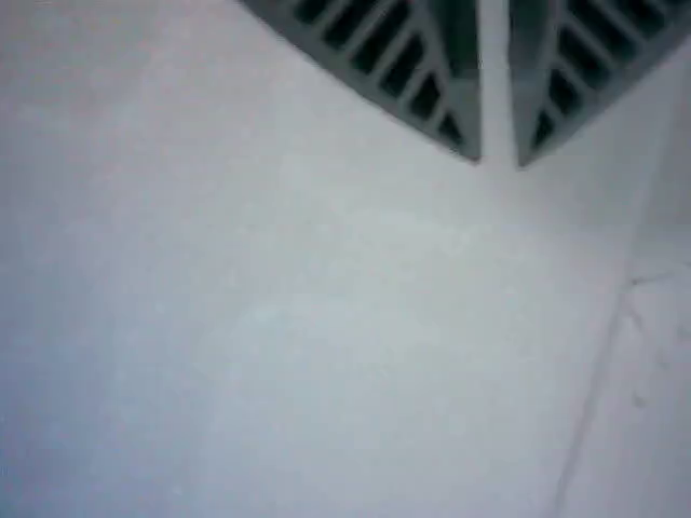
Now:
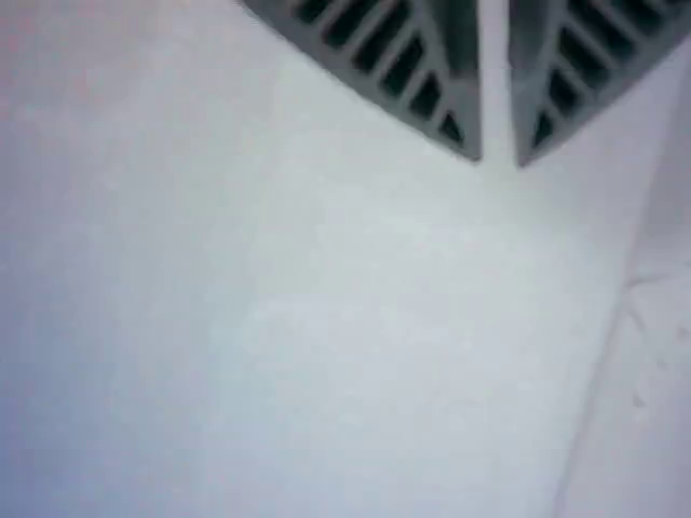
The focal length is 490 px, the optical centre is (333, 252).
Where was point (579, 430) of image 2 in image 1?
[578, 430]
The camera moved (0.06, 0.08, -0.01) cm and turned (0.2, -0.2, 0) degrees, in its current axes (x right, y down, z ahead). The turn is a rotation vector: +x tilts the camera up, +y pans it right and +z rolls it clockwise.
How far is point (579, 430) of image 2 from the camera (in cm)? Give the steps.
In image 1: (578, 430)
Lens distortion: small
Without the rotation = (578, 430) rotated by (-0.2, 0.2, 0) degrees = (580, 432)
Shift in y = 432 - 430 = 2 px, too small to triangulate
Depth: about 16.3 cm
